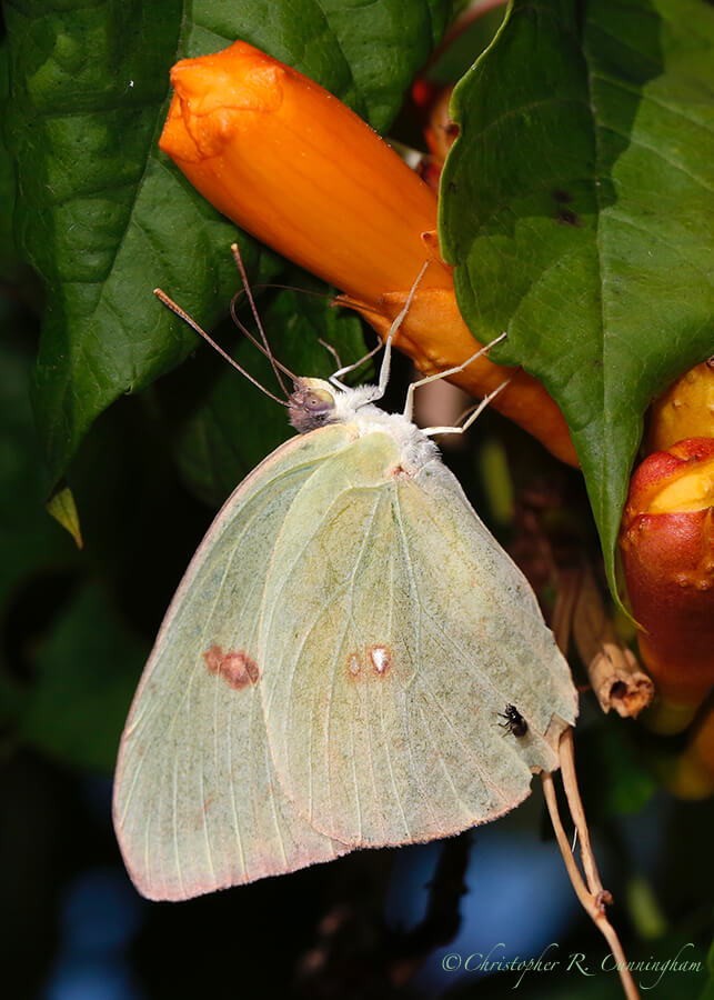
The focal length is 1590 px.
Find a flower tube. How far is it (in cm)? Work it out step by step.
Pixel: (333, 211)
Endpoints: (183, 61), (576, 461)
Size in the image = √((576 - 183)² + (461 - 61)²) = 561 px
Physical size ≈ 3.7 cm
Distance from the camera = focal length × physical size / size in the image = 1590 × 3.7 / 561 = 10.5 cm
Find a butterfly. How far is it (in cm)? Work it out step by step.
Pixel: (335, 663)
Endpoints: (180, 899), (473, 415)
Size in the image = √((473 - 180)² + (899 - 415)²) = 566 px
Physical size ≈ 4.3 cm
Distance from the camera = focal length × physical size / size in the image = 1590 × 4.3 / 566 = 12.1 cm
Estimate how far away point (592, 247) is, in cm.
10.1
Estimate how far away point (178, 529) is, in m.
0.16
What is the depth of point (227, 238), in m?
0.11
